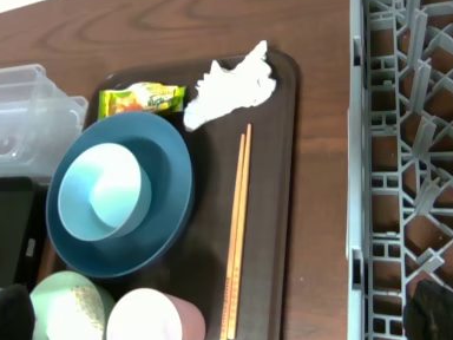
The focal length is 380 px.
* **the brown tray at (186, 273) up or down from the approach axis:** Down
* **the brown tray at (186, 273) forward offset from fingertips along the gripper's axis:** 27.7cm
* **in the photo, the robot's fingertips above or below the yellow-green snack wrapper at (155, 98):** Below
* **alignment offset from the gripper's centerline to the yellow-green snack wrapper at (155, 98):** Left by 8.2cm, down by 4.9cm
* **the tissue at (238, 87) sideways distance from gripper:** Right by 2.8cm
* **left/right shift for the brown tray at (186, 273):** Left by 3.2cm
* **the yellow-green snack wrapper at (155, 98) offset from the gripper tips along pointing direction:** 43.9cm
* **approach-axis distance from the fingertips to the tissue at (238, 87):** 39.0cm
